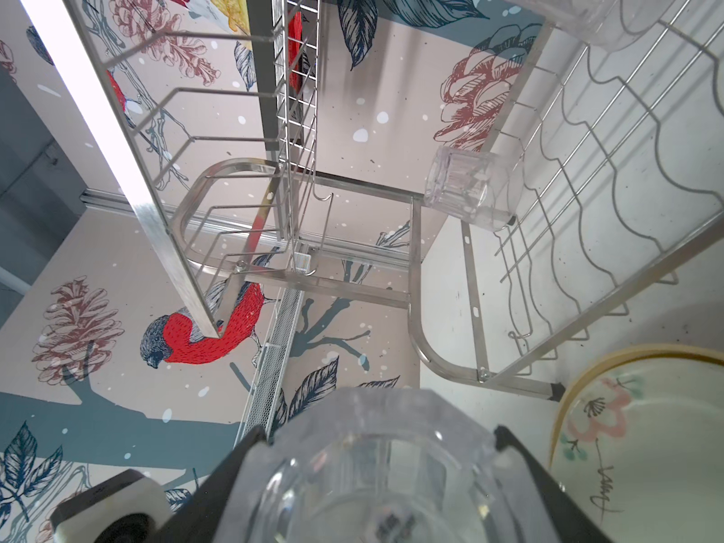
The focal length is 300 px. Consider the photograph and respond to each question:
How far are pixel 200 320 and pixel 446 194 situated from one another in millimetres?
271

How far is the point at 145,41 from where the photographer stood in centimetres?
53.5

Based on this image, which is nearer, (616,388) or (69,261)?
(616,388)

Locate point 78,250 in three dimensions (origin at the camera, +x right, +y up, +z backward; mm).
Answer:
(-716, 51, -824)

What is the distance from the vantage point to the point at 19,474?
2.017 ft

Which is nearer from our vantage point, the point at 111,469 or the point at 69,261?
the point at 111,469

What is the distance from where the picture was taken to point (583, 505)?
21.0 cm

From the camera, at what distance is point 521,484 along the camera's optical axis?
6.9 cm

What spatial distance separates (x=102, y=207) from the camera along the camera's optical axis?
87.8 centimetres

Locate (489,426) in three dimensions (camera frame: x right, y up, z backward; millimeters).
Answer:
(169, -190, -392)

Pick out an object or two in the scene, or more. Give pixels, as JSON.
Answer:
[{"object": "rack", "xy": [630, 164]}]

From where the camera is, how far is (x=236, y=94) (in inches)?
23.64

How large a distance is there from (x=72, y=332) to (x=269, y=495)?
0.92m

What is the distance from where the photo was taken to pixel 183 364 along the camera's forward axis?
2.418ft

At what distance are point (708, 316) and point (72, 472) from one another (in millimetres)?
948

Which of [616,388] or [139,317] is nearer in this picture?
[616,388]

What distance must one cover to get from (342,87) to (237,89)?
20.5cm

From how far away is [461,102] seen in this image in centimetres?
54.1
